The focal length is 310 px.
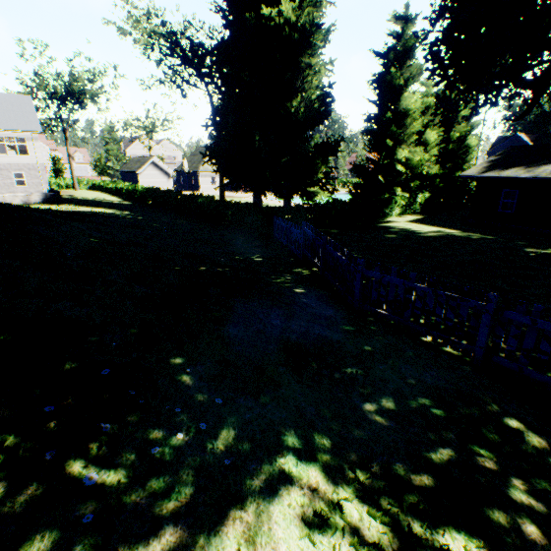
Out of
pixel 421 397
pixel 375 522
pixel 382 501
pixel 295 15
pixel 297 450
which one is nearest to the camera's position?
pixel 375 522

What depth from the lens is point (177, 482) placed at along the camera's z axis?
271 cm

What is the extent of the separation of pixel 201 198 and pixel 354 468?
2504 centimetres

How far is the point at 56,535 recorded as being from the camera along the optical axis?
2254 mm

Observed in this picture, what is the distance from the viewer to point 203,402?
365cm

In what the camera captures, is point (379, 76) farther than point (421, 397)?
Yes

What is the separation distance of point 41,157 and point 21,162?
2.09 metres

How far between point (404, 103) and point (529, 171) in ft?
37.1

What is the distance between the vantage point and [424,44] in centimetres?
1754

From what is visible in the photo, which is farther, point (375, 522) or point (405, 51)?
point (405, 51)

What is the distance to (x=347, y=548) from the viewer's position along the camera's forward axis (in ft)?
7.95

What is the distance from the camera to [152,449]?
2.98 metres

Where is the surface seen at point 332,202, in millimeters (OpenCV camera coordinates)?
(4176, -5381, 23027)

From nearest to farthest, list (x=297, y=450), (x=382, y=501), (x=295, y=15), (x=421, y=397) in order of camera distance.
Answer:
(x=382, y=501), (x=297, y=450), (x=421, y=397), (x=295, y=15)

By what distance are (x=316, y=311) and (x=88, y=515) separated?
497cm

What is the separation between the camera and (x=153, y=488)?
2.64m

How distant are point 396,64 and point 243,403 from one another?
31.3 meters

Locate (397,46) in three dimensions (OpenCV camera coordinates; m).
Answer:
(10.48, -19.67, 26.79)

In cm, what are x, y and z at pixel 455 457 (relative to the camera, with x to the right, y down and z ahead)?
(193, 194, 339)

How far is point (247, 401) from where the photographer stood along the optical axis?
3682 millimetres

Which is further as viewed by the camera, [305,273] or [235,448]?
[305,273]

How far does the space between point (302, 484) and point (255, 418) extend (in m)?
0.83

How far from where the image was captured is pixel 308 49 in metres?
24.5
